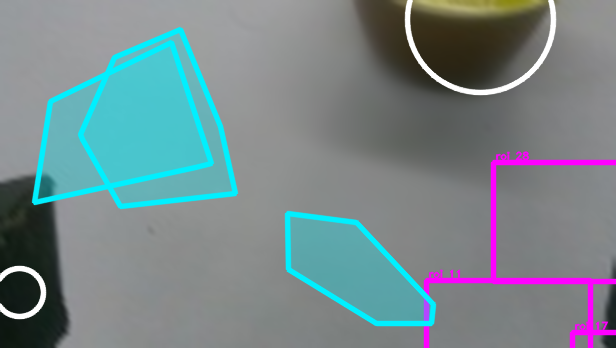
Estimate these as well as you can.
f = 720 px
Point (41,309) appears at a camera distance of 8.6 centimeters.
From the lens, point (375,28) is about 15.2 centimeters away.
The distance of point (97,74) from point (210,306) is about 6.8 centimeters.
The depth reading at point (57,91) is 16.9 centimeters.
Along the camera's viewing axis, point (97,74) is 17.2 centimeters out.
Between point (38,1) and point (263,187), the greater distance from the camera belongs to point (38,1).
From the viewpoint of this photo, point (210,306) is 13.7 centimeters away.
